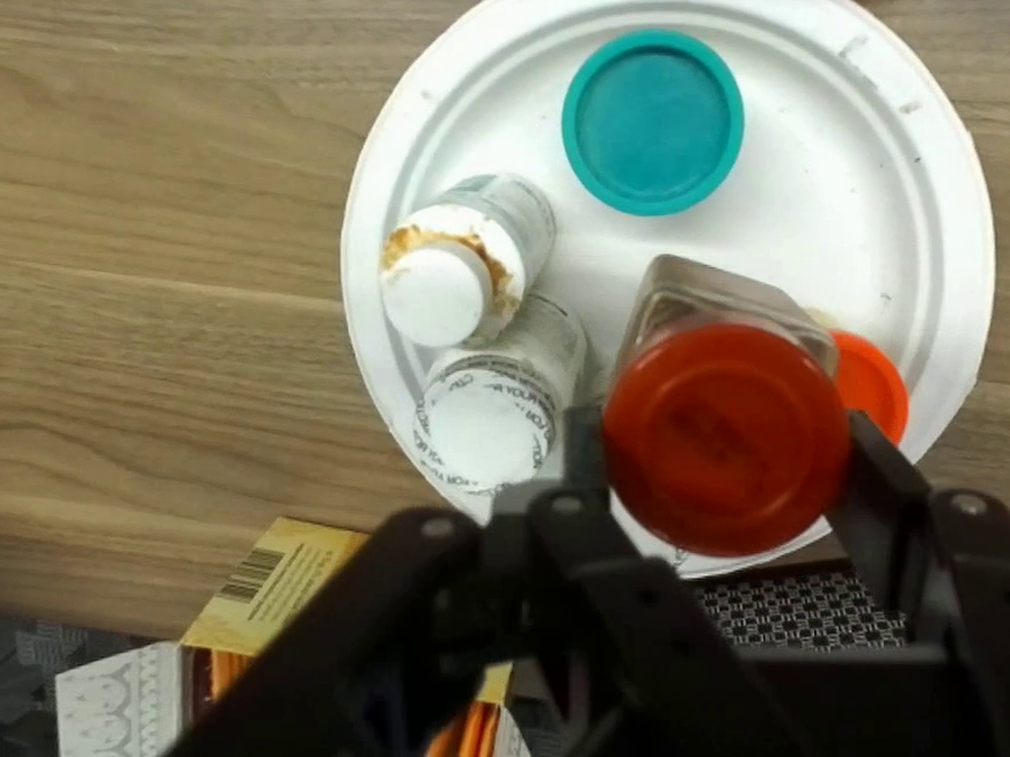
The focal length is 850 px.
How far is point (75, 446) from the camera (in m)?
0.356
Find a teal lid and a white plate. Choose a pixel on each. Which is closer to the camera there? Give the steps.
Teal lid: pixel (654, 110), depth ≈ 23.7 cm
White plate: pixel (844, 214), depth ≈ 29.0 cm
Comparison: 23.7 < 29.0
Closer to the camera: teal lid
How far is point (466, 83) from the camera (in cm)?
27.4
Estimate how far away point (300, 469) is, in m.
0.347
